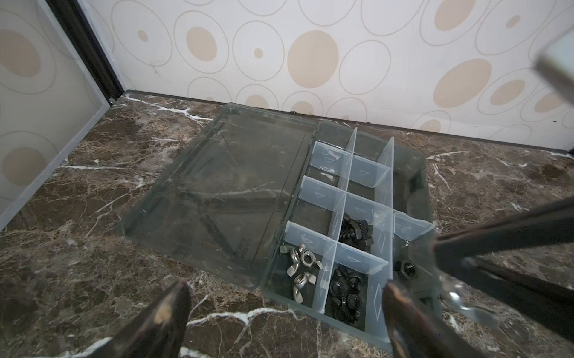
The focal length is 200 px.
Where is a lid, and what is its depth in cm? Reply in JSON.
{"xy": [208, 217], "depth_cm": 29.7}
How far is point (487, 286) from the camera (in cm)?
11.2
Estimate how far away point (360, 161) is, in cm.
32.9
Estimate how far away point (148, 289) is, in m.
0.237
